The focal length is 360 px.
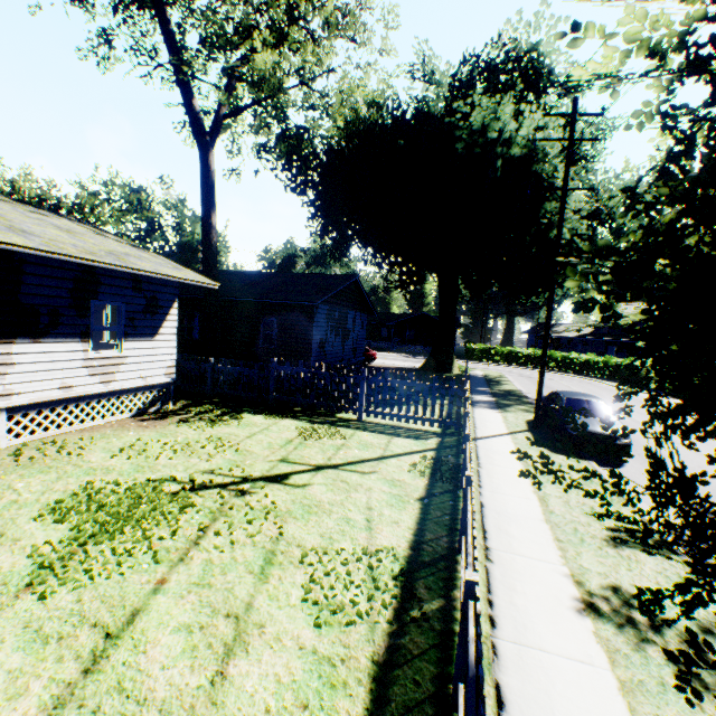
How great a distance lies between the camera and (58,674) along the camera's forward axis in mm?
3355

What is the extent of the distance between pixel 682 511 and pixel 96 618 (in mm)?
5558

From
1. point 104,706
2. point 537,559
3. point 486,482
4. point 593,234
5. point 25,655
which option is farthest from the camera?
point 593,234

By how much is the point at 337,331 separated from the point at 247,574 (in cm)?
1784

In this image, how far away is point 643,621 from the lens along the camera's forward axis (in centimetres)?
443

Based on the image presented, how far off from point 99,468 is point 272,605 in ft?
18.6

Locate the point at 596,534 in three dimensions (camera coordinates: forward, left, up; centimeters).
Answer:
(639, -427, -315)

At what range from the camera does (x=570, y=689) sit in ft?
11.5

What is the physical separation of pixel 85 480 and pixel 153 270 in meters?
5.92

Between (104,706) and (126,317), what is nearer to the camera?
(104,706)

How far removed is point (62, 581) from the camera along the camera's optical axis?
448cm

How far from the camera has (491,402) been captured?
18.6 metres

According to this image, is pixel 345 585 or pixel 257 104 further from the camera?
pixel 257 104

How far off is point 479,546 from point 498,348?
4605 cm

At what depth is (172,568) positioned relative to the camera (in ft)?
15.9

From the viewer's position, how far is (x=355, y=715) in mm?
3199

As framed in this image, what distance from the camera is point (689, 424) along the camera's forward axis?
342cm

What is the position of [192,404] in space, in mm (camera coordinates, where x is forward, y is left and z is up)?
(13359, 6158, -1733)

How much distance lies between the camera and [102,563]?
4781 mm

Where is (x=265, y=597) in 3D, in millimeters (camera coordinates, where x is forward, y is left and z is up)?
(4469, 1152, -2995)

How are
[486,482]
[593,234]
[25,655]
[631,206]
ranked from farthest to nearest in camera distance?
[593,234] > [486,482] > [25,655] > [631,206]

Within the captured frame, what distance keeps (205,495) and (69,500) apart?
86.2 inches

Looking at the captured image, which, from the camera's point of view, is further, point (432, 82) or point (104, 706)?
point (432, 82)
